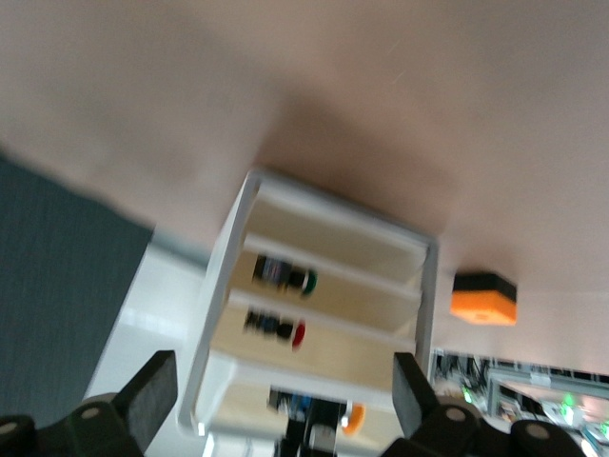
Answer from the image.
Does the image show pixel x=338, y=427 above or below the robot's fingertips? below
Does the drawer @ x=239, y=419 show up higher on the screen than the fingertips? no
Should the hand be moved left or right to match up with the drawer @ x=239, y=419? left
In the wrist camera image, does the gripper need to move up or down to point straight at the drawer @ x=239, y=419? down
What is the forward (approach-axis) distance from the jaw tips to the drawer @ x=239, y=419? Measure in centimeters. 20.3
